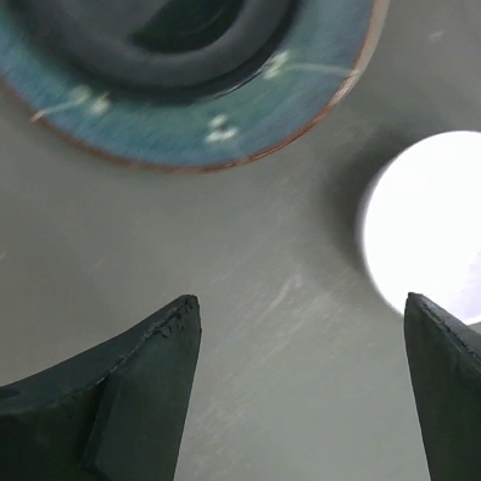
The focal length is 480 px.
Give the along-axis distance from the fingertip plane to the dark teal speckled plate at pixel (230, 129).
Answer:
129 mm
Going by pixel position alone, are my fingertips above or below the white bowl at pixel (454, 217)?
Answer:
below
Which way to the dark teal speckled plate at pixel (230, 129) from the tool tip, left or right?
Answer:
left
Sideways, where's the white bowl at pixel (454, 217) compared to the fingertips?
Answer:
101 mm right
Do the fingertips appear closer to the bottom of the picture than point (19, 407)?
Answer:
no
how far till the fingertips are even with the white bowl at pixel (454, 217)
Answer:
135 mm
